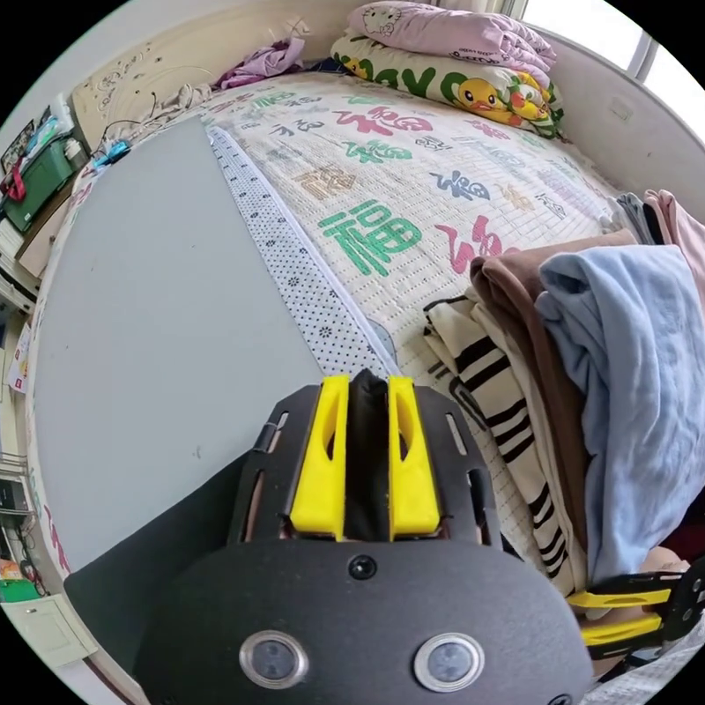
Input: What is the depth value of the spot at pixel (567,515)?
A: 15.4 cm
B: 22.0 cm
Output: A: 15.4 cm
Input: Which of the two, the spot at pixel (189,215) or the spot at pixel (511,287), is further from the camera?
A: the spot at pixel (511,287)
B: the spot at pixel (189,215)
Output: B: the spot at pixel (189,215)
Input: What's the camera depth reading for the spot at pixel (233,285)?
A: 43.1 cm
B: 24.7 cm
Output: B: 24.7 cm
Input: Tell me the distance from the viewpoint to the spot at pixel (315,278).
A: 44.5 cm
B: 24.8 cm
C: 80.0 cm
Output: B: 24.8 cm
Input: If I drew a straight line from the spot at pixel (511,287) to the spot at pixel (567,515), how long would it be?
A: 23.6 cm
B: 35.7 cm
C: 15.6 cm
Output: A: 23.6 cm
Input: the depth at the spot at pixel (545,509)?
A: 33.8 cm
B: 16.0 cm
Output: B: 16.0 cm
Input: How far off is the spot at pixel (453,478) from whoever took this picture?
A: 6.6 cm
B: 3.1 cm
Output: A: 6.6 cm
